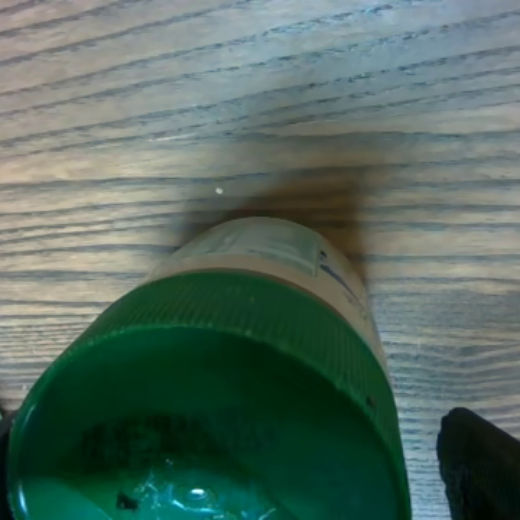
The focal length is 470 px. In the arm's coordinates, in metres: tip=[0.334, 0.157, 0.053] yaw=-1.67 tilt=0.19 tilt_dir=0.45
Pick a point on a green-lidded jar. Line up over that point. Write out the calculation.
Green-lidded jar: at (210, 412)
Spot straight below the gripper: (280, 317)
Gap right in the picture ≈ -0.004 m
Gap up in the picture ≈ 0.020 m, ignoring height (the point only appears below the landing spot because of the viewpoint)
Picture right, in the arm's axes = (cos(yaw), sin(yaw)) = (cos(-1.67), sin(-1.67)) = (-0.099, -0.995)
Picture up, in the arm's axes = (-sin(yaw), cos(yaw)) = (0.995, -0.099)
Move = gap right × picture right + gap up × picture up = -0.004 × (-0.099, -0.995) + 0.020 × (0.995, -0.099) = (0.020, 0.002) m
Goal = tip + move = (0.334, 0.157) + (0.020, 0.002) = (0.354, 0.159) m
Distance to move = √(0.020² + 0.002²) = 0.02010 m
Lined up before moving (within 0.02 m)? 0.02010 ≥ 0.02, so no
